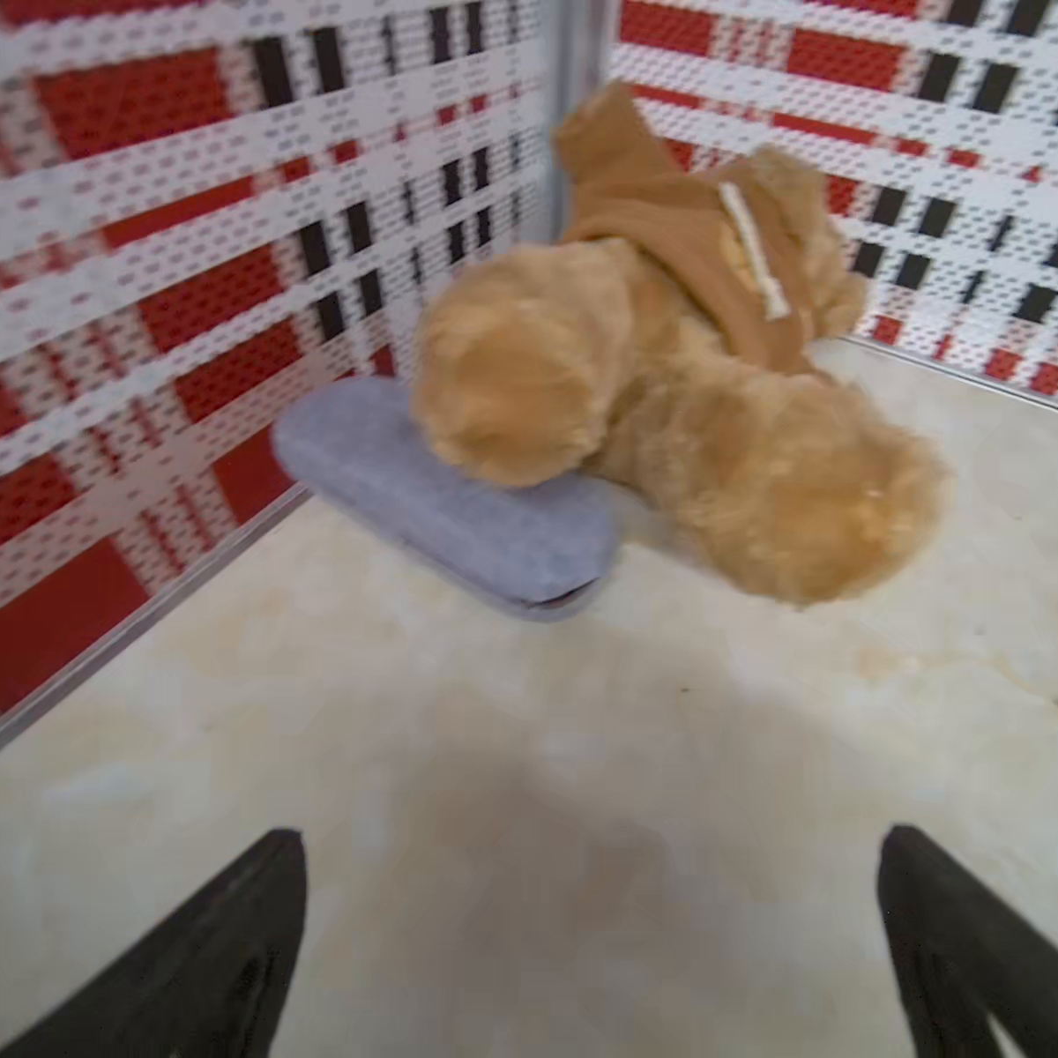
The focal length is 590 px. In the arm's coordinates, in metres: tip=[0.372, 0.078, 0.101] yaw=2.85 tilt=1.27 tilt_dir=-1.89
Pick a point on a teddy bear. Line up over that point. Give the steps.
Teddy bear: pixel (615, 350)
Spot straight below the gripper: (551, 986)
Offset right in the picture ≈ 0.008 m
Offset up in the picture ≈ 0.129 m
Picture right, in the arm's axes = (cos(yaw), sin(yaw)) = (cos(2.85), sin(2.85)) = (-0.958, 0.287)
Picture up, in the arm's axes = (-sin(yaw), cos(yaw)) = (-0.287, -0.958)
Move = offset right * picture right + offset up * picture up = 0.008 * (-0.958, 0.287) + 0.129 * (-0.287, -0.958) = (-0.045, -0.121) m
Target = tip + move = (0.372, 0.078) + (-0.045, -0.121) = (0.327, -0.043) m
Distance to move = sqrt((-0.045)^2 + (-0.121)^2) = 0.129 m
Lined up already (within 0.02 m)? 0.129 >= 0.02, so no
